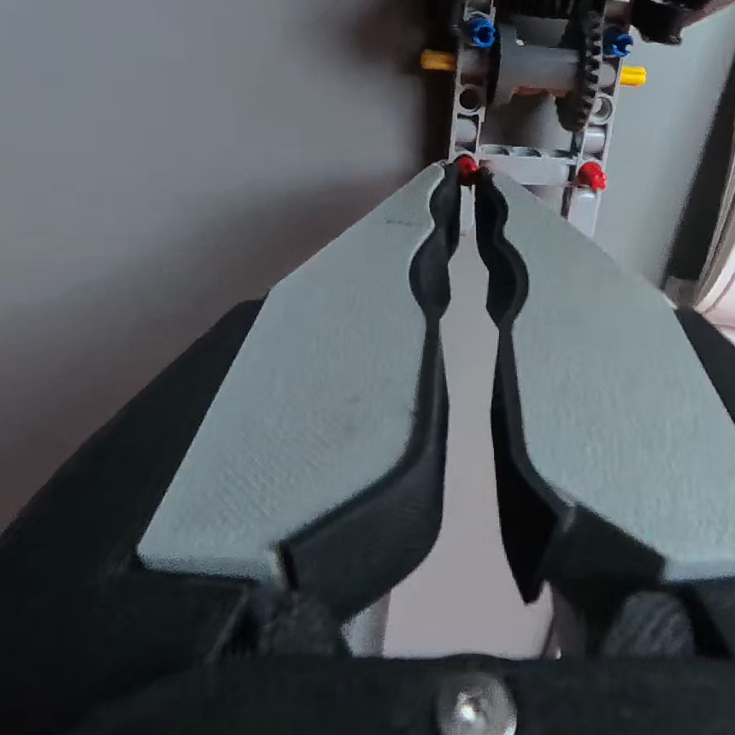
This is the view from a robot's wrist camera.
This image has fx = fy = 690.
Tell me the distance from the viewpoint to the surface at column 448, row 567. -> about 231 millimetres
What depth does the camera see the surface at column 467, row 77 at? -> about 148 millimetres
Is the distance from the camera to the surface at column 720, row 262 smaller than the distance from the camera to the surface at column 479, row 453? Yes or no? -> yes
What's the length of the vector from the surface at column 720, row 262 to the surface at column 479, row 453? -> about 91 millimetres
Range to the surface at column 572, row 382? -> about 82 millimetres
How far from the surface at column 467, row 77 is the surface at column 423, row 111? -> about 15 millimetres
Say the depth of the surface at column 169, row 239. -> about 160 millimetres
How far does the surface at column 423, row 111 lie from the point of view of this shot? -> about 159 millimetres
